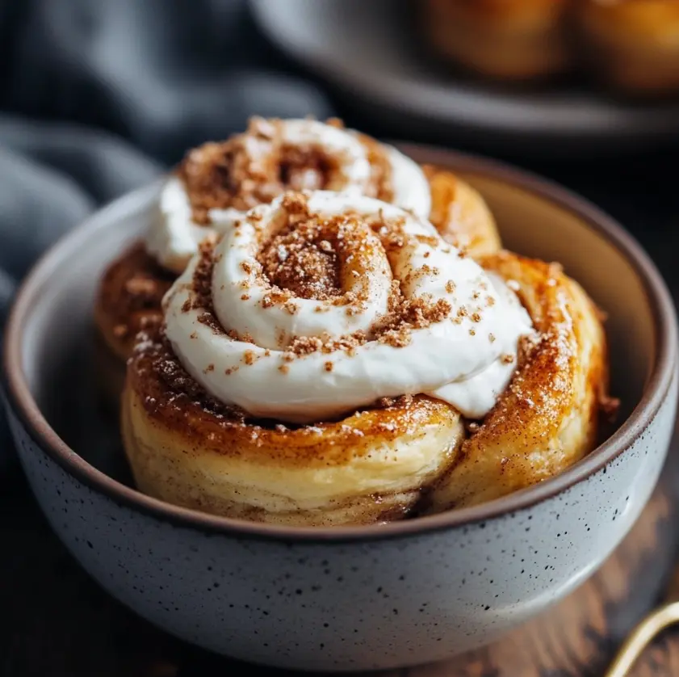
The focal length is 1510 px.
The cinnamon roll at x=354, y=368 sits 29.7cm from the camera.
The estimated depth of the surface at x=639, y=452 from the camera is 30.6cm.
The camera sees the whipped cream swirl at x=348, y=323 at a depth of 30.4cm.
